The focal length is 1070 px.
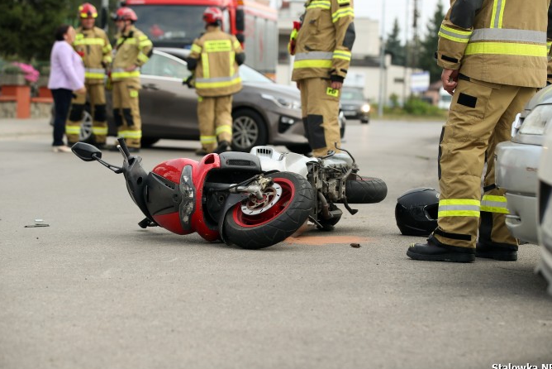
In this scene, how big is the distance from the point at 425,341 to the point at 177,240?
311 centimetres

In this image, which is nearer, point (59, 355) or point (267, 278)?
point (59, 355)

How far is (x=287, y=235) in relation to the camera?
6.23m

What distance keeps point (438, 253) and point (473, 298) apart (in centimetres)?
107

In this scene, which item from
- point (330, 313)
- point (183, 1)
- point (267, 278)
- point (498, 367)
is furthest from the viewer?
point (183, 1)

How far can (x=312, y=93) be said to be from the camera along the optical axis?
378 inches

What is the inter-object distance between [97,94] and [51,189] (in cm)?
592

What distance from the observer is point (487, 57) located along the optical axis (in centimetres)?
587

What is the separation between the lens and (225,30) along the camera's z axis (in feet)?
64.7

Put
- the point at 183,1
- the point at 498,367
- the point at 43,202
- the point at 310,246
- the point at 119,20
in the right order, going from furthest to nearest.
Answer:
the point at 183,1 > the point at 119,20 > the point at 43,202 > the point at 310,246 > the point at 498,367

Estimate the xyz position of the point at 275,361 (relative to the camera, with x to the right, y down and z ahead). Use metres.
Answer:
(0.00, 0.63, 3.81)

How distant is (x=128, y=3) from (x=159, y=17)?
75cm

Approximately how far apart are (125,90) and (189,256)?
960cm

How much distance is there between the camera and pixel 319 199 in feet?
23.1

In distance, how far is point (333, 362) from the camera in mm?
3798

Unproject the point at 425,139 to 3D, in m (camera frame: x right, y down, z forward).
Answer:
(3.71, -1.11, 26.33)

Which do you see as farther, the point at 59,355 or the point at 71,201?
the point at 71,201

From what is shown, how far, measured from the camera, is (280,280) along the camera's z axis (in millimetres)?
5357

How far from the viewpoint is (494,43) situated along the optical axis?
232 inches

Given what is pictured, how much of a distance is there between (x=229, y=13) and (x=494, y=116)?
47.5ft

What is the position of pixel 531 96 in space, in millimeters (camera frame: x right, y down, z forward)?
(1456, -501, 6065)

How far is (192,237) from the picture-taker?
23.5 feet

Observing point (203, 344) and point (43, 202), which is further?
point (43, 202)
